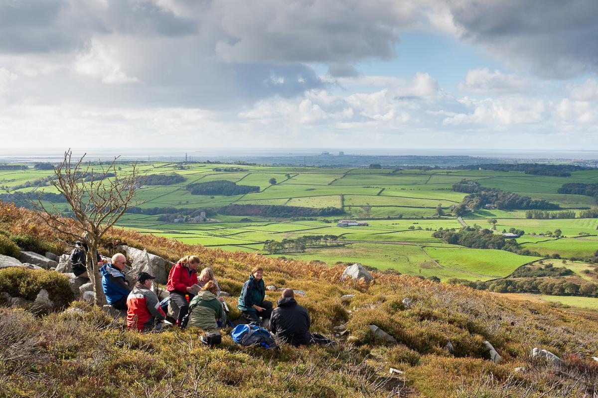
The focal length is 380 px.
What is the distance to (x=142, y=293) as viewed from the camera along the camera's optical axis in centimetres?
979

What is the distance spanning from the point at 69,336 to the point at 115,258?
9.61 feet

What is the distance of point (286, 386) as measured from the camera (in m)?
7.69

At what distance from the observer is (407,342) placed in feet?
40.1

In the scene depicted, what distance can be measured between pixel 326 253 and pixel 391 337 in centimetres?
5647

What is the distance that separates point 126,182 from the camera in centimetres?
1093

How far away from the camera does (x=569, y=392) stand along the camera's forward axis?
9242mm

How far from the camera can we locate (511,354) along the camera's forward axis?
12.7 meters

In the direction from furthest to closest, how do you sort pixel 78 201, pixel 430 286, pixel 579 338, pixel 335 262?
pixel 335 262 > pixel 430 286 > pixel 579 338 > pixel 78 201

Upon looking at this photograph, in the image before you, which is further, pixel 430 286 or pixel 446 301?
pixel 430 286

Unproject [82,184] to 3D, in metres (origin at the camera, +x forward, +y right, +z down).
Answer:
(9.20, -5.27, -0.36)

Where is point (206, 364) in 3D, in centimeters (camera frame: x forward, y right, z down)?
(793, -195, 347)

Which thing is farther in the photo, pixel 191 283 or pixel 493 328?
pixel 493 328

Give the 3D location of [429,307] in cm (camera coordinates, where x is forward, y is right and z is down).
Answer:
(1510, 521, 435)

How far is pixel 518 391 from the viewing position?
861 centimetres

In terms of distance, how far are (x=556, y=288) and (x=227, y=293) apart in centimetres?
4167

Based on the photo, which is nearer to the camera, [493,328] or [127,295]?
[127,295]

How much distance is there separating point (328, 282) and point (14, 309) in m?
13.0

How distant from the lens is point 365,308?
1426 cm

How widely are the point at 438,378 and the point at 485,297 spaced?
14552 millimetres

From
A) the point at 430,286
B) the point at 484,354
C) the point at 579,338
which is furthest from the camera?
the point at 430,286

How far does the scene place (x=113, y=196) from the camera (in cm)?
1170

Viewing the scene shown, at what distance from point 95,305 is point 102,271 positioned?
47.9 inches
